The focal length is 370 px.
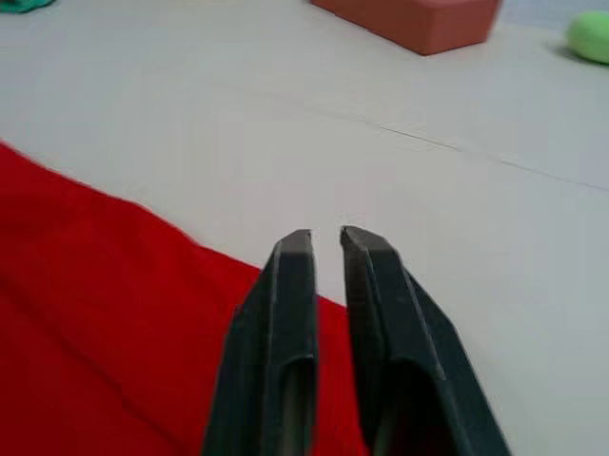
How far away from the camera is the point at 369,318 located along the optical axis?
6.6 cm

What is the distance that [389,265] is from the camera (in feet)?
0.238

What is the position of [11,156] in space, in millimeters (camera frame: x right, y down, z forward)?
(-205, -49, 257)

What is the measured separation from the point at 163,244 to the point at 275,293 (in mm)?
146

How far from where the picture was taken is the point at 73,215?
0.708 feet

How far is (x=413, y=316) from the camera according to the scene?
0.064 metres

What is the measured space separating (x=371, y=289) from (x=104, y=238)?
0.181 metres

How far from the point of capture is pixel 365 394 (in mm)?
66

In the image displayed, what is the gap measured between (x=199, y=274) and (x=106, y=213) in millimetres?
81

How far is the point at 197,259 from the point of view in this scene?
0.186 meters

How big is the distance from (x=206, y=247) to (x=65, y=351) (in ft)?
0.248

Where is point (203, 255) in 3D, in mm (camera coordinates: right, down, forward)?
(-52, 15, 189)

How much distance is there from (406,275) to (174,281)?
0.446ft

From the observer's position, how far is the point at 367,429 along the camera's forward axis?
66 mm

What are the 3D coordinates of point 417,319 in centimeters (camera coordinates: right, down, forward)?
(1.9, 1.6, 6.4)

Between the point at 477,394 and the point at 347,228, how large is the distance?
5.4cm

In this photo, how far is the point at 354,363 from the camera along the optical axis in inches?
2.93

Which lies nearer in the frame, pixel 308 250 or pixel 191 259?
pixel 308 250

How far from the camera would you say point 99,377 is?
140 mm
